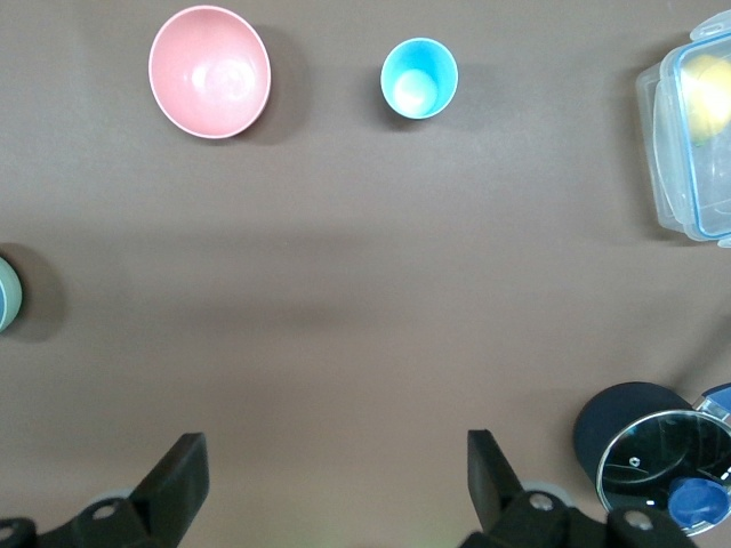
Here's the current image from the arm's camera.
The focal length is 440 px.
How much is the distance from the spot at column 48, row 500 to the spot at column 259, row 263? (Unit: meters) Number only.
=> 0.514
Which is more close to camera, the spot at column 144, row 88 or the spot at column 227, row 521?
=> spot at column 144, row 88
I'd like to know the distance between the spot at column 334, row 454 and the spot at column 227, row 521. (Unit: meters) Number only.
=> 0.203
